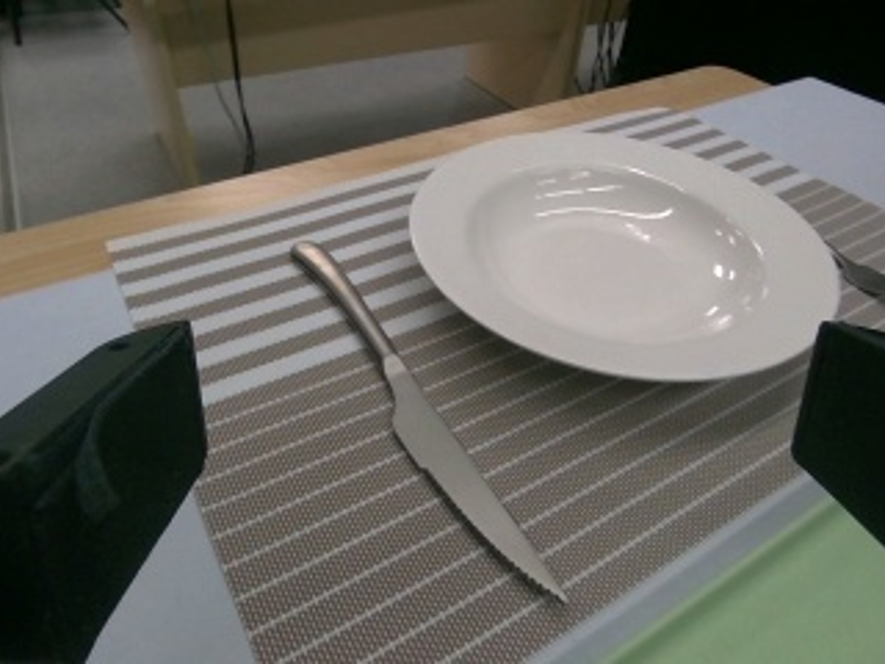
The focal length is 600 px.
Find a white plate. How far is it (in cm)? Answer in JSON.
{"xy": [612, 250], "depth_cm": 34.4}
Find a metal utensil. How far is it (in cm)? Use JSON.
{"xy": [872, 283], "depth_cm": 34.1}
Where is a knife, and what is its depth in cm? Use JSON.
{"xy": [427, 438], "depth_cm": 24.7}
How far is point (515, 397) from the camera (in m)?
0.270
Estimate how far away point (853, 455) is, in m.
0.086
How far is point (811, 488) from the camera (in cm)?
24.1
